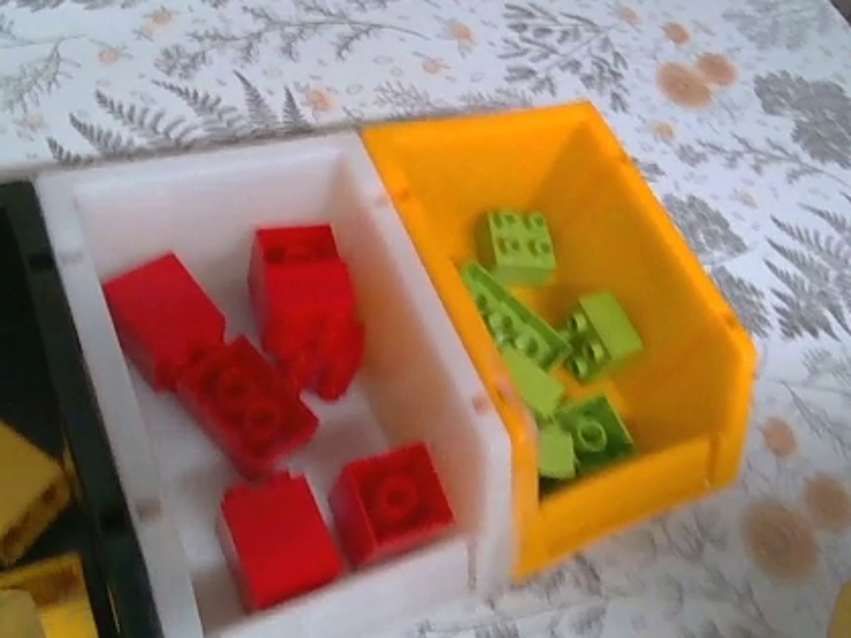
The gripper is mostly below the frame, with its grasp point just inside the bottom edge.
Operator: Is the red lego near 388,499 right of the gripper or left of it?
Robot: left
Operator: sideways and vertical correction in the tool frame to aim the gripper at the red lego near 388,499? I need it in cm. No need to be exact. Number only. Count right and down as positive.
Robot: [-1, 10]
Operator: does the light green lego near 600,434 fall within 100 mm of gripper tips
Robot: no
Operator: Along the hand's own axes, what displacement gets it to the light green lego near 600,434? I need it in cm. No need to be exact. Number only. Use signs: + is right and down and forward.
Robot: [8, 12, 22]
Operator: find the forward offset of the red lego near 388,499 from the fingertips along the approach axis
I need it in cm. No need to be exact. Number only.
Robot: 16
